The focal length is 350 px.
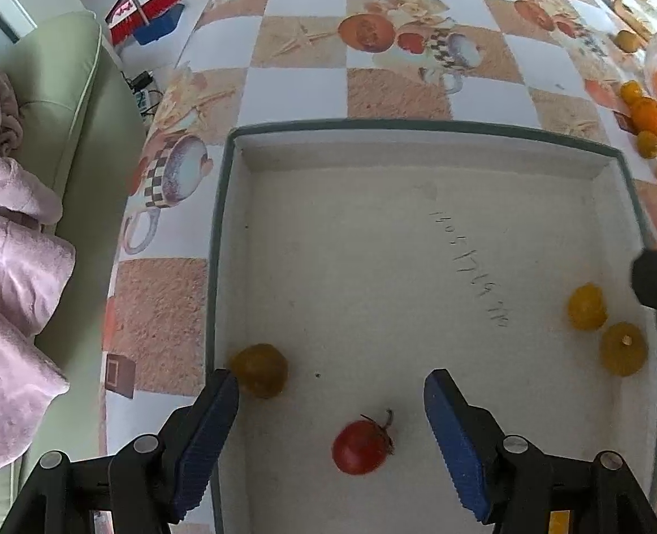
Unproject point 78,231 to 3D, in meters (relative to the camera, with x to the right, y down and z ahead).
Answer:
(-0.414, -0.065, 0.471)

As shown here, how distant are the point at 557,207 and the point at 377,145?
0.106m

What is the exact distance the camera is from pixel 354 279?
0.515 ft

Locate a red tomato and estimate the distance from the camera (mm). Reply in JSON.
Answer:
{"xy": [360, 447], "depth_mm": 120}

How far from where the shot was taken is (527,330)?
0.145 metres

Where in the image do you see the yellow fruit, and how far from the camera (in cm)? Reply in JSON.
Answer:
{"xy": [260, 370], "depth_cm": 13.2}

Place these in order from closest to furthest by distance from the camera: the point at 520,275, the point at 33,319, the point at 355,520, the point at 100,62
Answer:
the point at 355,520 < the point at 520,275 < the point at 33,319 < the point at 100,62

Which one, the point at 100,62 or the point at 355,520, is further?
the point at 100,62

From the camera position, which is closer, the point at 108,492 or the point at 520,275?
the point at 108,492

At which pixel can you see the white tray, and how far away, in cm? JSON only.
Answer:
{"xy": [384, 138], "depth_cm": 15.3}

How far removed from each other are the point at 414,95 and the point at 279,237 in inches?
4.83

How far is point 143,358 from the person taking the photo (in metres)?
0.150

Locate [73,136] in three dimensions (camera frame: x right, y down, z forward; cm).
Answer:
(-42.5, -22.5, 43.9)

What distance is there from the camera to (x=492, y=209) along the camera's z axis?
16.3 cm

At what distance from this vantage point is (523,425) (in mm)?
133

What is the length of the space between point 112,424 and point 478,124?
0.768ft

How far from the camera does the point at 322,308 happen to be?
15.4 cm

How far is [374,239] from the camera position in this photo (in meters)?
0.162

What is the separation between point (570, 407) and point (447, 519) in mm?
81

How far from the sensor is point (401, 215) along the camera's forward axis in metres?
0.164
